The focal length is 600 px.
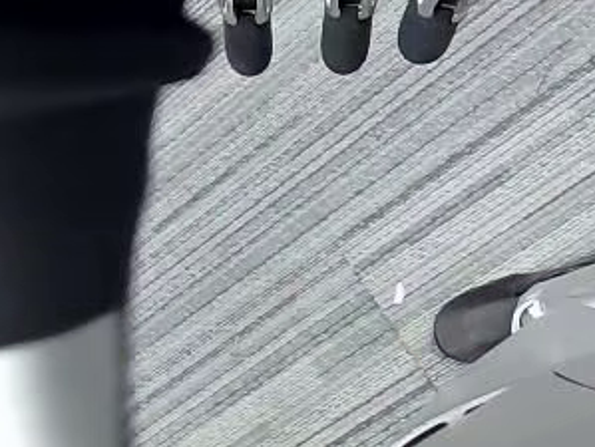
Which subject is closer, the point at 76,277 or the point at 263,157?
the point at 76,277

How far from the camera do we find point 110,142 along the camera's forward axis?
4.8 cm

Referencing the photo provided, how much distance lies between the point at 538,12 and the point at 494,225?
0.689 ft

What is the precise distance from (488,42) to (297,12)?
0.661 ft

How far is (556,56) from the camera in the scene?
57.8cm

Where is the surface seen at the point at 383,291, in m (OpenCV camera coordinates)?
(0.086, 0.068, 0.616)

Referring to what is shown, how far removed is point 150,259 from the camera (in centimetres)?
68.4

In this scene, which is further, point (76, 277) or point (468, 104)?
point (468, 104)

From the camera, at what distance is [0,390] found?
59 millimetres

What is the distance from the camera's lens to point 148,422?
2.235ft

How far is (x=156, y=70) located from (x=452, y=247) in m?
0.574

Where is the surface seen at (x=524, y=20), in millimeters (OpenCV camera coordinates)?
(220, -198, 585)

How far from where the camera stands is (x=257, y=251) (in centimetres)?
65.0

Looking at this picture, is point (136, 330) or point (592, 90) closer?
point (592, 90)

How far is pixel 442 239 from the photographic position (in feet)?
1.974

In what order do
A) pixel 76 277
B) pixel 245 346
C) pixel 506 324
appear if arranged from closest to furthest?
pixel 76 277
pixel 506 324
pixel 245 346

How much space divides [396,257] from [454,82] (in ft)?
0.606

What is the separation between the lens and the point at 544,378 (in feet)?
0.539

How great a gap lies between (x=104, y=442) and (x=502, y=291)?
1.781 ft

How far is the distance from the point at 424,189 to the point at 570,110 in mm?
152

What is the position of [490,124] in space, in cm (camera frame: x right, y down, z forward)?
(18.8, -9.8, 59.1)

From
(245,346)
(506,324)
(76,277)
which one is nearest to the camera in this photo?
(76,277)

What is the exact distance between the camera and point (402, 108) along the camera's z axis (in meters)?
0.613
